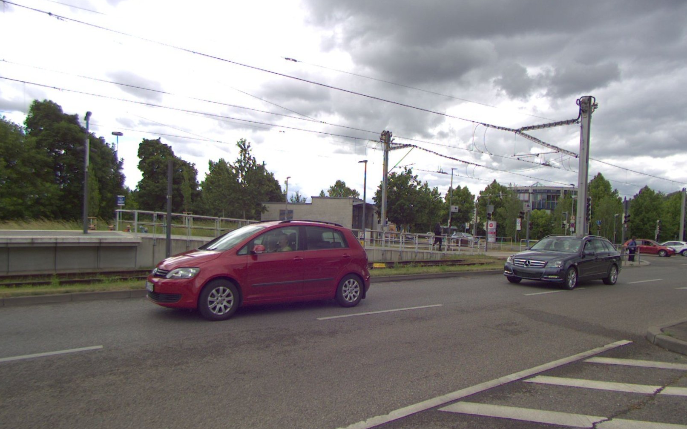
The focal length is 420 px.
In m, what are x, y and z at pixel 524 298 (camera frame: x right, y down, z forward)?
(3.98, 1.78, 9.43)

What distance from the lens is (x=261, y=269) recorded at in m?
6.77

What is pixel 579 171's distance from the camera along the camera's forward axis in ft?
71.1

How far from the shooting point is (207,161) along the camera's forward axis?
124 feet

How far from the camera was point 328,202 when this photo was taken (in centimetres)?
3696

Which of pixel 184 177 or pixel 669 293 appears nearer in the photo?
pixel 669 293

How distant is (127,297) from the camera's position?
7.80 m

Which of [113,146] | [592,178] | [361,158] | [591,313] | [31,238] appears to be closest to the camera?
[591,313]

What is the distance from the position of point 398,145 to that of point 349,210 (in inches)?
314

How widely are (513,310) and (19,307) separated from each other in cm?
868

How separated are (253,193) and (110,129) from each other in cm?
3533

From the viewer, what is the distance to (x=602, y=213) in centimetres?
6718

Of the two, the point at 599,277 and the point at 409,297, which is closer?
the point at 409,297

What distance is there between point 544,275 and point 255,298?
8.96 meters

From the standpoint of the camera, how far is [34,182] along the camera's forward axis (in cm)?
3011

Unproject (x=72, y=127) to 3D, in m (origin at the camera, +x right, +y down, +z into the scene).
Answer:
(-21.68, -6.71, 32.57)

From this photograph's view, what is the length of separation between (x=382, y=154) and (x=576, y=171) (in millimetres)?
13740

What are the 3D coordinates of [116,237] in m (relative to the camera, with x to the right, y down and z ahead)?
(-7.44, 0.71, 13.31)

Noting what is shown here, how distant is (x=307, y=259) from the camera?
7418 millimetres

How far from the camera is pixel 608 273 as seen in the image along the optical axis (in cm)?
1367

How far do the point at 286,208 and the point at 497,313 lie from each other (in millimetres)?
31369

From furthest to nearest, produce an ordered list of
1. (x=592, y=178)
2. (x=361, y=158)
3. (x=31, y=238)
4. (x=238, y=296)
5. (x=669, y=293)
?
(x=592, y=178), (x=361, y=158), (x=31, y=238), (x=669, y=293), (x=238, y=296)
